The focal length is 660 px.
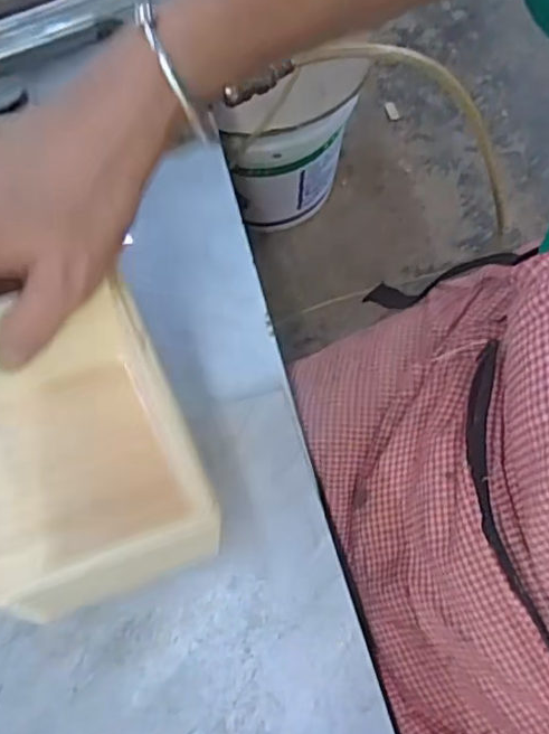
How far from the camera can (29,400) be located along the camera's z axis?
0.338m

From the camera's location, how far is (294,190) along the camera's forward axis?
3.652ft

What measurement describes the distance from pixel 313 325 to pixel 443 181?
1.259 feet

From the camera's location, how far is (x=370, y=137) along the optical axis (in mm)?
1250

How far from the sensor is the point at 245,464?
37.5cm

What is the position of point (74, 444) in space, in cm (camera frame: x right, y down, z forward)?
(-10.1, 4.2, 33.3)

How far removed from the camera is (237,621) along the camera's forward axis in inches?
13.60

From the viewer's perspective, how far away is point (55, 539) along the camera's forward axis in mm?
307

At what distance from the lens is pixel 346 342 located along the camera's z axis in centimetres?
48.3

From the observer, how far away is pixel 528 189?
4.058 ft

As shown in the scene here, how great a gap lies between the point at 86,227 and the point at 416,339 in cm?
25.7

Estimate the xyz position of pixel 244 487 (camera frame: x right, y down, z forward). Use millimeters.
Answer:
(-17, 72, 371)

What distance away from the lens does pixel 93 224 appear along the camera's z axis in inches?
10.06

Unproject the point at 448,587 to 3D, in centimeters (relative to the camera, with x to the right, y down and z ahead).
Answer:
(9.7, 12.5, 35.2)
